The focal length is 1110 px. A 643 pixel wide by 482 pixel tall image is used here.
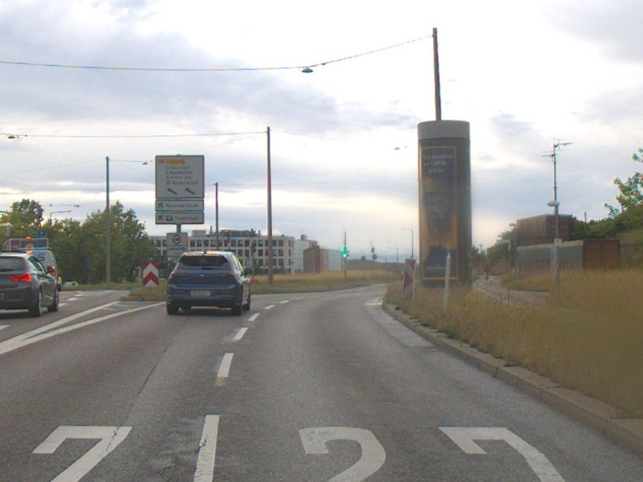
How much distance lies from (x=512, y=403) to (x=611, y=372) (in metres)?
1.17

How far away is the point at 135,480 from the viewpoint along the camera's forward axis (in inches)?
288

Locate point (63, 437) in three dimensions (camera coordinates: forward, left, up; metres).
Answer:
(9.01, 2.10, -1.52)

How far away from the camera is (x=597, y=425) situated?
960 cm

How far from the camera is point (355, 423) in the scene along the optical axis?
9.78 meters

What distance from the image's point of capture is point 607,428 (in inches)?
365

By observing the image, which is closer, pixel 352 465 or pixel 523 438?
pixel 352 465

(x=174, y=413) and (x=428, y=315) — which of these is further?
(x=428, y=315)

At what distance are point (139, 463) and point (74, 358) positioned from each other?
320 inches

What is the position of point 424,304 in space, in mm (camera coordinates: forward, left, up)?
(25273, -2366, -1377)

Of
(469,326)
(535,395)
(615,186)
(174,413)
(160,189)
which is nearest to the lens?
(174,413)

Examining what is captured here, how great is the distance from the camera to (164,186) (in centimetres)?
4777

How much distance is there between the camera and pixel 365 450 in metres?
8.46

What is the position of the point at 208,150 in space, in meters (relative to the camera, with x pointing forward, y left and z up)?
(47.64, 4.88, 3.72)

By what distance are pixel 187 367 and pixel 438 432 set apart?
5.62 meters

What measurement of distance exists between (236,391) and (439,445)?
3.65 metres

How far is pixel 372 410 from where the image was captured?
10.7m

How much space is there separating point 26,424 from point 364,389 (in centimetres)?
399

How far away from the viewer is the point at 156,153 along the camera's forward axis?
47.6 metres

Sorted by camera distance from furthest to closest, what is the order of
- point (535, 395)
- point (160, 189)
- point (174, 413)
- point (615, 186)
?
point (160, 189)
point (615, 186)
point (535, 395)
point (174, 413)

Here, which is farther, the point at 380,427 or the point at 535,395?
the point at 535,395

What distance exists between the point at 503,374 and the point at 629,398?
3518mm

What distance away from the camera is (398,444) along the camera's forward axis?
886 centimetres
